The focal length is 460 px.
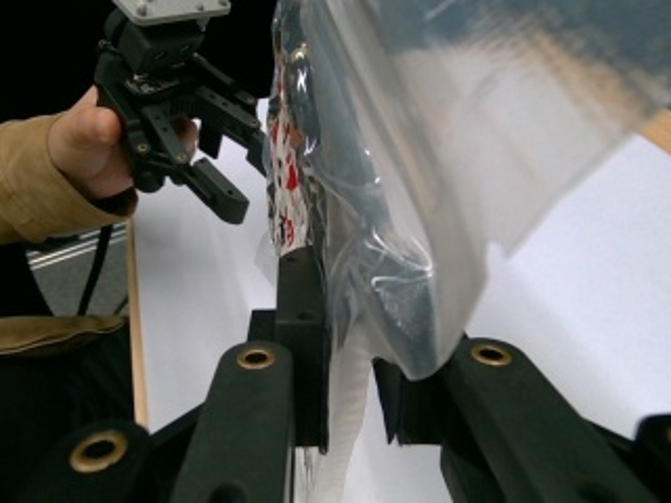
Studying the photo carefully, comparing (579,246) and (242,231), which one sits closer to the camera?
(579,246)

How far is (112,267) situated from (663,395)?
1.370 metres

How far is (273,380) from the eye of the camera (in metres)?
0.067

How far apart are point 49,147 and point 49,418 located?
0.227m

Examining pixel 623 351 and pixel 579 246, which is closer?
pixel 623 351

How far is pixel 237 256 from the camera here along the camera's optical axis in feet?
1.380

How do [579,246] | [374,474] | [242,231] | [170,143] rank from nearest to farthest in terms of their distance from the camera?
1. [170,143]
2. [374,474]
3. [579,246]
4. [242,231]

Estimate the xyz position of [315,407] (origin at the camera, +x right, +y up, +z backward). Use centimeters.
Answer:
(-0.4, -2.8, -8.3)

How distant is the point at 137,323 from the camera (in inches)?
15.50

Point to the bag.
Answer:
[407,158]

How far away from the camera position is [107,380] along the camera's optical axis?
17.48 inches

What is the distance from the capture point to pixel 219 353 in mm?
358

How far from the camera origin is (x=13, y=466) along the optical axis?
326 mm

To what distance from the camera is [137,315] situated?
0.400 m

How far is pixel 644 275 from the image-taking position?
0.363 metres

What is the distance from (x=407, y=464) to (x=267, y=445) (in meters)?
0.265

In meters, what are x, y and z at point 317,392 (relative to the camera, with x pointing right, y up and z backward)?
(-0.003, -0.026, -0.082)

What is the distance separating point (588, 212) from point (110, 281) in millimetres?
1270
